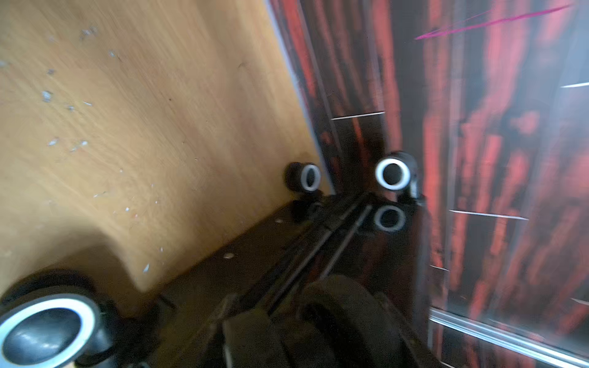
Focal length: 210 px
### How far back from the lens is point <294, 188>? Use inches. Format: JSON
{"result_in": 16.2}

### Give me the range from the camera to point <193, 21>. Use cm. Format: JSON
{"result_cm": 26.7}

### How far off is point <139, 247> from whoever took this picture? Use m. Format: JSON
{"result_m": 0.227}

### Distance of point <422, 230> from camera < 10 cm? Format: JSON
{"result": false}

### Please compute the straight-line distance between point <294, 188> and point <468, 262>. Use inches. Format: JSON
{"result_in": 17.7}

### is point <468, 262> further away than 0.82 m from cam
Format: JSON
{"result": false}

